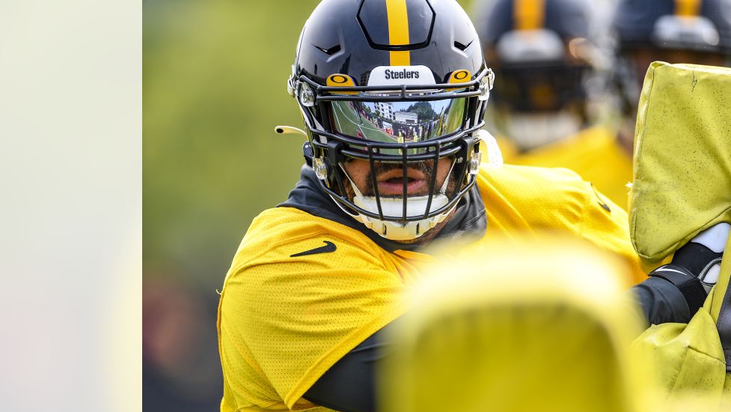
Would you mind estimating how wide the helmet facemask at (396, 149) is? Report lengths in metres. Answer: about 0.22 m
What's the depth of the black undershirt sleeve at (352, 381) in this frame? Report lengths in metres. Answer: about 1.81 m
